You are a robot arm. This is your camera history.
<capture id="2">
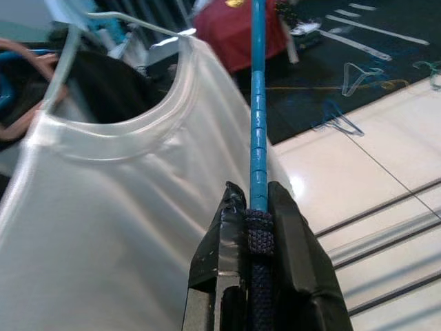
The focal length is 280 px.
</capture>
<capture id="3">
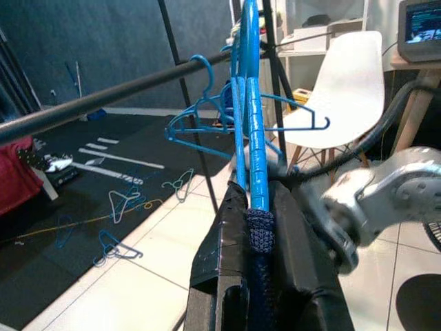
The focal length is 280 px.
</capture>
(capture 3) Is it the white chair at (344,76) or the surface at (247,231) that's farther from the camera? Between the surface at (247,231) and the white chair at (344,76), the one that lies farther from the camera is the white chair at (344,76).
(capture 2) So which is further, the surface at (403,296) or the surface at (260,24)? Depth comparison of the surface at (403,296) and the surface at (260,24): the farther is the surface at (403,296).
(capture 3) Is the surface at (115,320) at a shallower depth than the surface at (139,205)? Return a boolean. true
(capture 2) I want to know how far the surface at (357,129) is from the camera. Along the camera's viewing axis, the surface at (357,129) is 1165 mm out.
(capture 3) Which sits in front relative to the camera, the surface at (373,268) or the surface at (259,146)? Of the surface at (373,268) and the surface at (259,146), the lower depth value goes to the surface at (259,146).
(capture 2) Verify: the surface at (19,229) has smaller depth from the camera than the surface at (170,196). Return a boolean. true
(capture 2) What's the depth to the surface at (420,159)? In camera coordinates, the surface at (420,159) has a depth of 957 mm.
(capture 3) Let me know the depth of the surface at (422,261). The surface at (422,261) is at a depth of 1068 mm.
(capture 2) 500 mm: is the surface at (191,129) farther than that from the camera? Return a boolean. false
